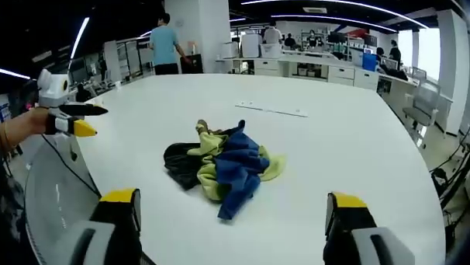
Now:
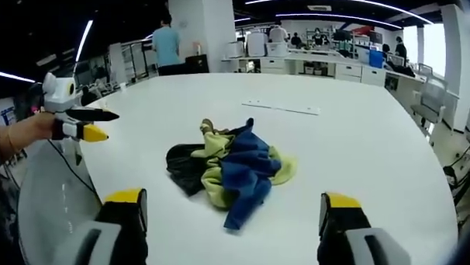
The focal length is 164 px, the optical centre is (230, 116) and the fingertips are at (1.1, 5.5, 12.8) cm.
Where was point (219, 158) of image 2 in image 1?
[213, 155]
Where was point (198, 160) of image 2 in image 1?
[194, 158]
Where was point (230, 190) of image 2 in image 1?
[224, 184]
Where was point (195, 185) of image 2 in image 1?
[191, 180]
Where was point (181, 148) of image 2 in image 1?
[178, 146]
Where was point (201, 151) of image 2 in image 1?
[196, 149]
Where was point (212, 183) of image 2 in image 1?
[208, 178]
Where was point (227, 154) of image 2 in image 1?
[220, 152]
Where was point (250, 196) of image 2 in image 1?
[241, 190]
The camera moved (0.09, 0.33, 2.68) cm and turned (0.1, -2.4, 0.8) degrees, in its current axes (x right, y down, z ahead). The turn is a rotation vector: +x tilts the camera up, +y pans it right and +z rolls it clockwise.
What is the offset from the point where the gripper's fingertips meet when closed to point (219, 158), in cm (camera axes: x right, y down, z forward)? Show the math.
In image 1: (213, 155)
Lens distortion: small
Without the rotation = (213, 155) rotated by (-0.1, 2.4, -0.8) degrees = (220, 155)
Parallax in y = 155 - 158 = -3 px, too small to triangulate
Depth ≈ 28.4 cm
Right of the camera ≈ -2.0 cm
Down from the camera ≈ 7.4 cm
From the fingertips = (right, down, depth) - fingertips = (-2.0, 7.4, 28.4) - (1.1, 5.5, 12.8) = (-3.1, 1.9, 15.6) cm
Between the fingers? no
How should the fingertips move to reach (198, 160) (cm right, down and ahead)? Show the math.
In image 1: (194, 158)
Lens distortion: small
Without the rotation = (194, 158) rotated by (-0.1, 2.4, -0.8) degrees = (202, 158)
Parallax in x = 202 - 198 = 4 px, too small to triangulate
Depth ≈ 30.6 cm
Right of the camera ≈ -6.3 cm
Down from the camera ≈ 8.6 cm
From the fingertips = (right, down, depth) - fingertips = (-6.3, 8.6, 30.6) - (1.1, 5.5, 12.8) = (-7.4, 3.1, 17.8) cm
Between the fingers? no
